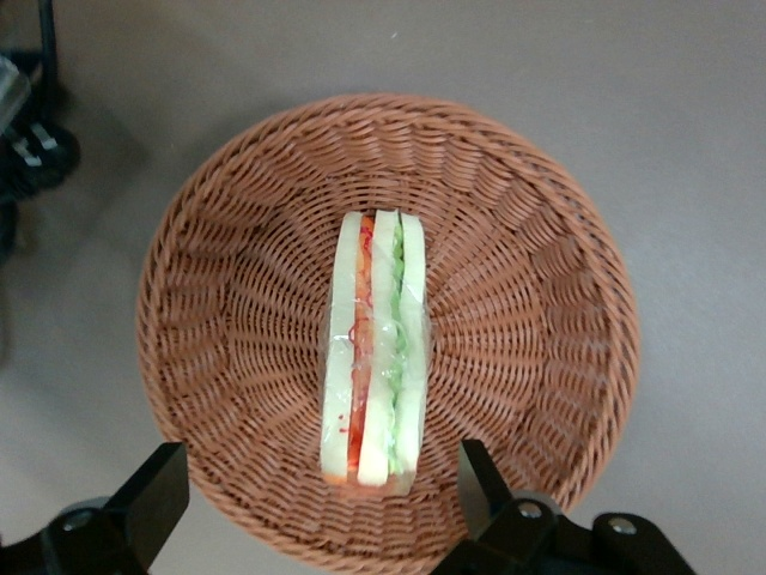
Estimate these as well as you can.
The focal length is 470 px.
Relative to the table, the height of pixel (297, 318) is 1.7 centimetres.
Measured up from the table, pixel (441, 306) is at 1.8 centimetres.
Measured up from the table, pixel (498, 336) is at 1.8 centimetres.
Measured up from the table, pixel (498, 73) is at 0.0 centimetres.
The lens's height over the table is 30.9 centimetres.
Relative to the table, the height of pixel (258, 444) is 1.9 centimetres.
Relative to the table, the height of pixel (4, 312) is 0.0 centimetres.
